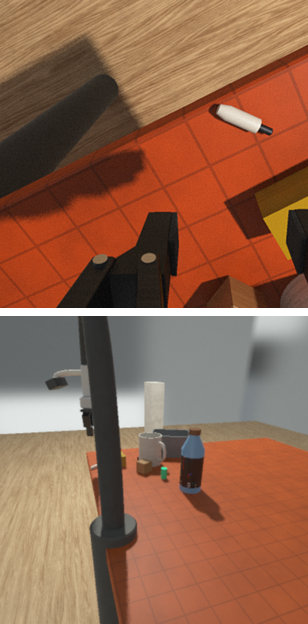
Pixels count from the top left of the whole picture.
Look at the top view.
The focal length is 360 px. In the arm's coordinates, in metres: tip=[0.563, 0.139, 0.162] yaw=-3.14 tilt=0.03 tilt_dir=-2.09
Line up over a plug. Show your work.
Plug: pixel (242, 119)
Going straight down, the gripper lands at: (214, 133)
Gap right in the picture: about 0.018 m
Gap up in the picture: about 0.012 m
Picture right, in the arm's axes = (cos(yaw), sin(yaw)) = (cos(-3.14), sin(-3.14)) = (-1.000, -0.002)
Picture up, in the arm's axes = (-sin(yaw), cos(yaw)) = (0.002, -1.000)
Move = gap right * picture right + gap up * picture up = 0.018 * (-1.000, -0.002) + 0.012 * (0.002, -1.000) = (-0.018, -0.012) m
New position = tip + move = (0.563, 0.139) + (-0.018, -0.012) = (0.545, 0.127) m
Distance to move = sqrt((-0.018)^2 + (-0.012)^2) = 0.022 m
Lined up to begin with (within 0.02 m)? 0.022 >= 0.02, so no
